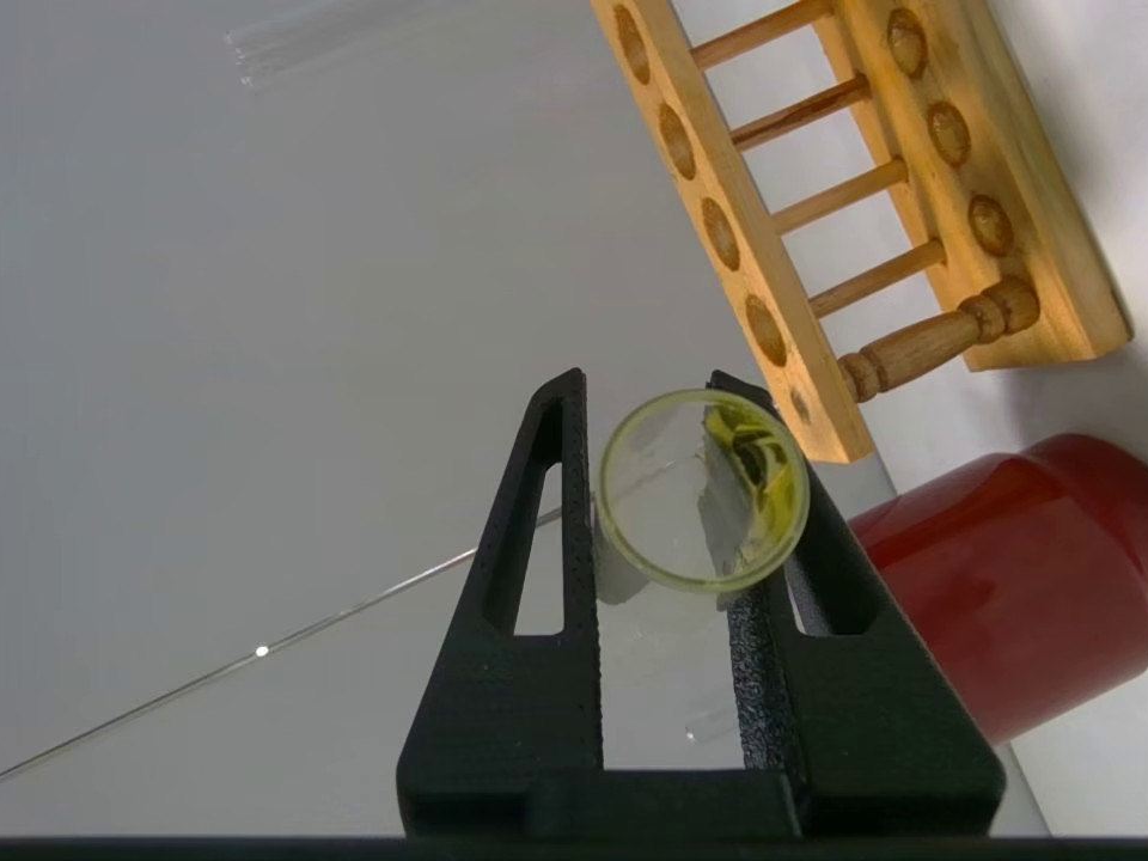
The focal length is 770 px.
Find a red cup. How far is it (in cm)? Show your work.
Location: (1038, 554)
Endpoints: (989, 455), (1105, 690)
Span in the image = √((1105 − 989)² + (690 − 455)²) = 262 px
Actual span ≈ 7.5 cm
Depth = focal length × actual span / span in the image = 770 × 7.5 / 262 = 22.0 cm
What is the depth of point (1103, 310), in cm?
20.8
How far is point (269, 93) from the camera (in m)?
0.405
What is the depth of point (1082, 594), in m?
0.215
